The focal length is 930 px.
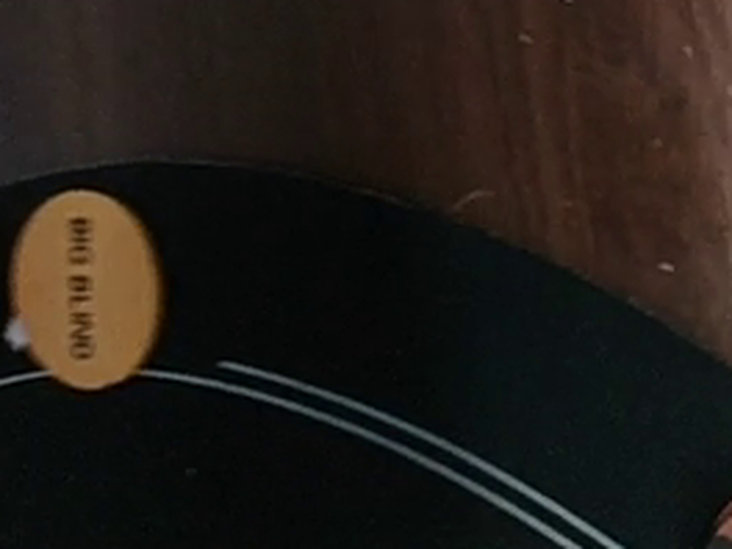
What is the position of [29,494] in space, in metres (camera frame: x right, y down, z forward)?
(-0.094, 0.060, 0.244)

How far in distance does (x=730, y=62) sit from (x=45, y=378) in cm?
18.4

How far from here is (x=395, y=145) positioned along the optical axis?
19.8 centimetres

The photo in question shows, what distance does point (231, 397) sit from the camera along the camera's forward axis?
215 mm

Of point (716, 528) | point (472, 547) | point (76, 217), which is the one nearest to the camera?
point (716, 528)

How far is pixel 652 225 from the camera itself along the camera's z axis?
0.177 meters

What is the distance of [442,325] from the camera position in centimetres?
19.3

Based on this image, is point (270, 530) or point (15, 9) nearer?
point (270, 530)

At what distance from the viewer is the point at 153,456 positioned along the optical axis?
0.225m

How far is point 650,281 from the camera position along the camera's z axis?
0.584 feet

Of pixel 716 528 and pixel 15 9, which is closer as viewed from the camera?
pixel 716 528

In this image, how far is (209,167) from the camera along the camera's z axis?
21.4 cm

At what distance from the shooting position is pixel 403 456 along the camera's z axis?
199 millimetres

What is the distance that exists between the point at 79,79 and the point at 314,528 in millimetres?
126

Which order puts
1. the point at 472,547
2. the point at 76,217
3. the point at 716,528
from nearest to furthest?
the point at 716,528
the point at 472,547
the point at 76,217

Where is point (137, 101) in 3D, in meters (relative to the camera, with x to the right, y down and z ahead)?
(-0.058, -0.042, 0.226)

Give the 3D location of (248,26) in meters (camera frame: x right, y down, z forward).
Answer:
(-0.029, -0.057, 0.212)

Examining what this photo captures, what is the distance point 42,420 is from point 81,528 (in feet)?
0.098

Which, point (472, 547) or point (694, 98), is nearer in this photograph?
point (694, 98)

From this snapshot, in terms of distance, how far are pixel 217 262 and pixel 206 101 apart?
0.124 ft

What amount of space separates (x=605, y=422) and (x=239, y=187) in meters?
0.096

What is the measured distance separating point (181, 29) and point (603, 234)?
113mm

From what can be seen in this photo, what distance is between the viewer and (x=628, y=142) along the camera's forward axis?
0.585 feet
